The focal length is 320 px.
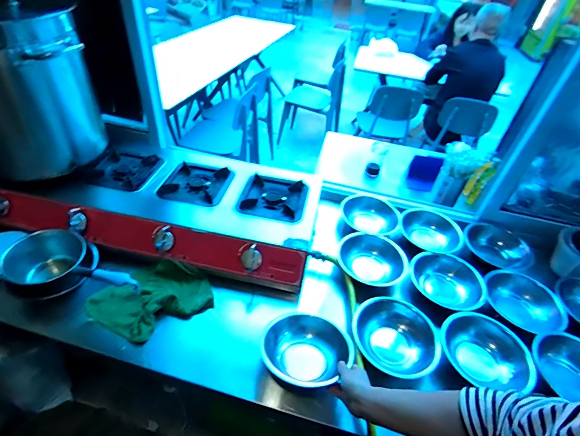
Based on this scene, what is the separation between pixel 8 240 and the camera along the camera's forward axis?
30.92 inches

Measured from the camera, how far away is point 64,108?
32.54 inches

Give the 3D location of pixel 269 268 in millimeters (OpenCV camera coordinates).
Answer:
(-50, 123, 792)

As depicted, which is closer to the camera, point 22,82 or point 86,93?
point 22,82

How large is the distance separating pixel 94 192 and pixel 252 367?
2.093ft

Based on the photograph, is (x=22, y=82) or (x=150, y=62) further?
(x=150, y=62)

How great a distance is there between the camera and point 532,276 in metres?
0.89

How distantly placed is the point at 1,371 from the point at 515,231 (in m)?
1.72

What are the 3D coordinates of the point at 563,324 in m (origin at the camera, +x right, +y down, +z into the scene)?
(0.639, 0.248, 0.760)

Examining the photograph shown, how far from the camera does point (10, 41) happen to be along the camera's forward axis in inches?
27.34

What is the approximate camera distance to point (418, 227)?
1.00 meters

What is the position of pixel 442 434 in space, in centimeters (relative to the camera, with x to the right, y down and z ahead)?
(19.6, 27.8, 41.7)

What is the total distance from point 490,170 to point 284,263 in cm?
89.7

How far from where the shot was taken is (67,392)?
122.6 centimetres

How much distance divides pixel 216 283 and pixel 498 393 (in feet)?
2.05

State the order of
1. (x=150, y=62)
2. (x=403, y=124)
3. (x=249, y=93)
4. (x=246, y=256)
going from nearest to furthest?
(x=246, y=256)
(x=150, y=62)
(x=249, y=93)
(x=403, y=124)

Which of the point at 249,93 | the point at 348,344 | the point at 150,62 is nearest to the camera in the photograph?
the point at 348,344

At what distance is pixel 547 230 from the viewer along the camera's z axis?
3.164 ft

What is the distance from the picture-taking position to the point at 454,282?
0.86 meters

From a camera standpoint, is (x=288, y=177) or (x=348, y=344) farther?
(x=288, y=177)

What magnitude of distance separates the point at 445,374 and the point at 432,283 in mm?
274

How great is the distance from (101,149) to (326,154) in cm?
99.5

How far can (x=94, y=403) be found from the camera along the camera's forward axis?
4.040 feet
